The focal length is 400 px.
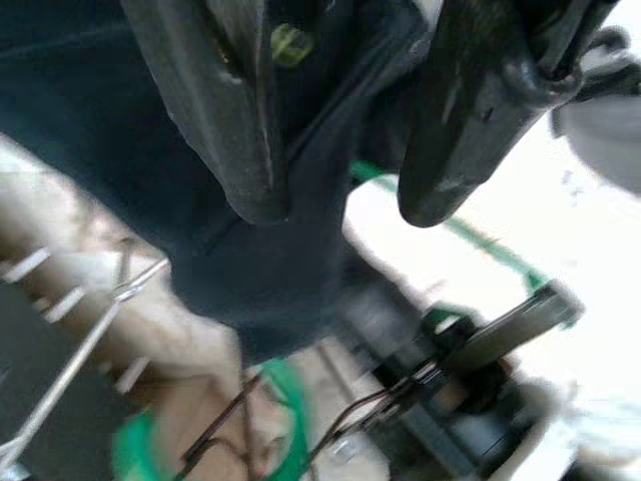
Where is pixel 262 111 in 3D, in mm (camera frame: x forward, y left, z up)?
(60, 8, 20)

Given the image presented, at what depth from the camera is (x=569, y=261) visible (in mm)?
947

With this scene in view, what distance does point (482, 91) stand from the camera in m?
0.059

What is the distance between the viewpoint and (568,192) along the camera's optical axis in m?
0.891

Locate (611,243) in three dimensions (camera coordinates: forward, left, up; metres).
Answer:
(0.919, -0.674, 0.012)

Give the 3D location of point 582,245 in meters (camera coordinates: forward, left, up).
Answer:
(0.930, -0.614, 0.007)

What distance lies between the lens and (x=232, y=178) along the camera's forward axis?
0.241ft

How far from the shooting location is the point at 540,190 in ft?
2.948

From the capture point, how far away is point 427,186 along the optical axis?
82mm

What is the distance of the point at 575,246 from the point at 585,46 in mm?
1040

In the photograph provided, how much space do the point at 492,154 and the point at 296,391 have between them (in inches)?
4.40

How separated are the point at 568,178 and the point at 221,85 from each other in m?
1.005

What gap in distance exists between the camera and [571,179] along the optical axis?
879mm

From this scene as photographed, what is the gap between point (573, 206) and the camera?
0.901 m

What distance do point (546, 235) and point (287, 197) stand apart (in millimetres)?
1001

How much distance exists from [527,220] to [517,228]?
0.028m

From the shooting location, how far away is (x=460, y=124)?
6.4cm
